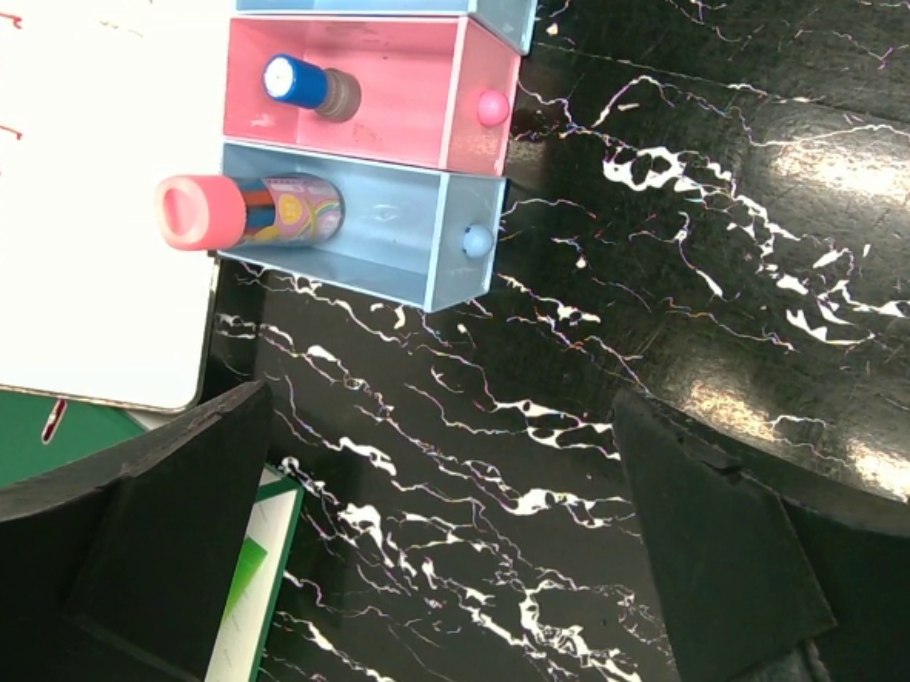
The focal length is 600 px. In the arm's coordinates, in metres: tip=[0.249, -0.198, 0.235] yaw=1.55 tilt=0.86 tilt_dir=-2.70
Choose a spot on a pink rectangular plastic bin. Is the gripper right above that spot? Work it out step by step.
Pink rectangular plastic bin: pixel (436, 77)
Going straight down, the gripper lands at: (625, 313)
Gap right in the picture ≈ -0.122 m
Gap up in the picture ≈ 0.142 m
Picture right, in the arm's axes = (cos(yaw), sin(yaw)) = (cos(1.55), sin(1.55)) = (0.021, 1.000)
Picture up, in the arm's axes = (-sin(yaw), cos(yaw)) = (-1.000, 0.021)
Move = gap right × picture right + gap up × picture up = -0.122 × (0.021, 1.000) + 0.142 × (-1.000, 0.021) = (-0.145, -0.119) m
Target = tip + move = (0.249, -0.198) + (-0.145, -0.119) = (0.104, -0.317) m
Length of the move = √((-0.145)² + (-0.119)²) = 0.188 m
Lined up (within 0.02 m)? 0.188 ≥ 0.02, so no
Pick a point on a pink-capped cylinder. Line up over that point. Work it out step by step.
Pink-capped cylinder: pixel (210, 211)
Going straight down, the gripper lands at: (625, 313)
Gap right in the picture ≈ -0.195 m
Gap up in the picture ≈ 0.054 m
Picture right, in the arm's axes = (cos(yaw), sin(yaw)) = (cos(1.55), sin(1.55)) = (0.021, 1.000)
Picture up, in the arm's axes = (-sin(yaw), cos(yaw)) = (-1.000, 0.021)
Move = gap right × picture right + gap up × picture up = -0.195 × (0.021, 1.000) + 0.054 × (-1.000, 0.021) = (-0.058, -0.194) m
Target = tip + move = (0.249, -0.198) + (-0.058, -0.194) = (0.191, -0.392) m
Length of the move = √((-0.058)² + (-0.194)²) = 0.202 m
Lined up before moving (within 0.02 m)? 0.202 ≥ 0.02, so no
